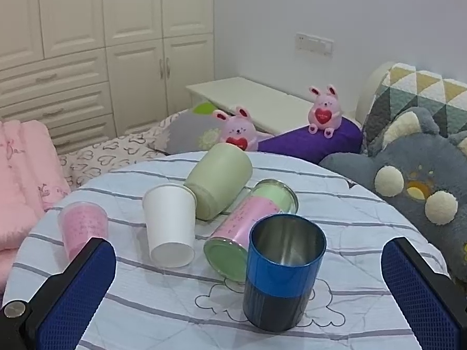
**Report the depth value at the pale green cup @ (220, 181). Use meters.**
I'd say 0.439 meters.

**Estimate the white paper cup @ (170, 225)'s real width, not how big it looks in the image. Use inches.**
It's about 2.3 inches across.

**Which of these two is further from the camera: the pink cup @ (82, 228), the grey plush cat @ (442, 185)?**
The grey plush cat is further.

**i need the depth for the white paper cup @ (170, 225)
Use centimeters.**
Maybe 35.6 centimeters.

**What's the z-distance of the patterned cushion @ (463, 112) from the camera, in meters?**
0.845 meters or so.

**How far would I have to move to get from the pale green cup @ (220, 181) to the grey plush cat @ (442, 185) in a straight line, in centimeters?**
Just about 65.6 centimeters.

